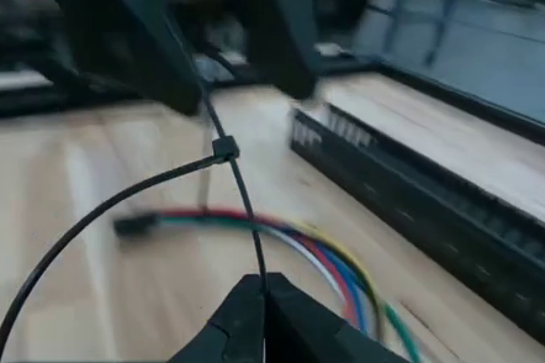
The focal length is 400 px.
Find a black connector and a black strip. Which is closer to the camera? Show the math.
Black connector: pixel (132, 226), depth ≈ 34.0 cm
Black strip: pixel (544, 278), depth ≈ 24.4 cm
Compare the depths: 24.4 < 34.0
Closer to the camera: black strip
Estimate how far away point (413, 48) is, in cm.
335.0
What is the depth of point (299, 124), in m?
0.436
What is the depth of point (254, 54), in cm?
15.9
